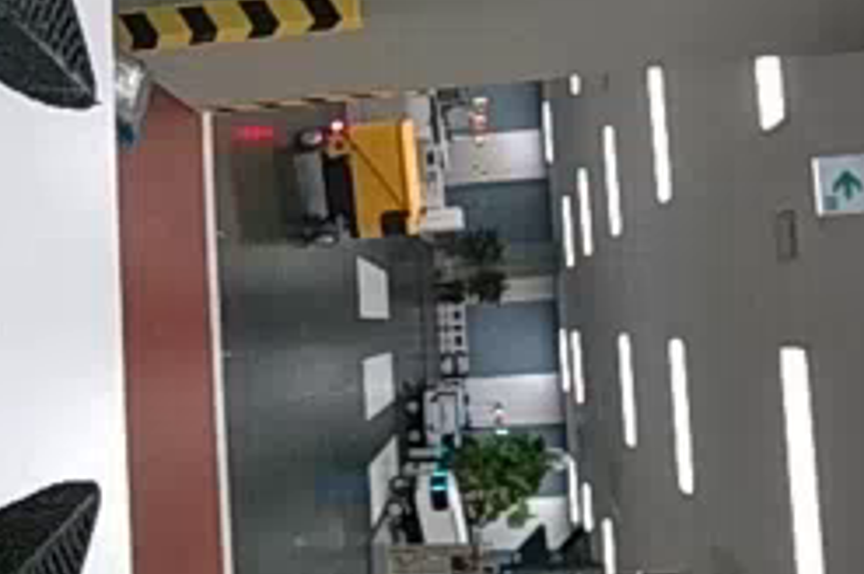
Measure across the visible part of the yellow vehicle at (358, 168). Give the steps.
Physical size ≈ 68.3 cm
Endpoints: (355, 126), (363, 234)
Size in the image = √((363 - 355)² + (234 - 126)²) = 108 px
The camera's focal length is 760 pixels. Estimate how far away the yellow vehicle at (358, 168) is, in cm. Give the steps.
Distance from the camera = focal length × physical size / size in the image = 760 × 68.3 / 108 = 480.6 cm
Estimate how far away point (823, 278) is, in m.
3.553
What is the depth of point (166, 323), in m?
2.746
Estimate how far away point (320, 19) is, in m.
2.260
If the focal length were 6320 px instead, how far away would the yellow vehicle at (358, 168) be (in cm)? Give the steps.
Distance from the camera = focal length × physical size / size in the image = 6320 × 68.3 / 108 = 3996.8 cm
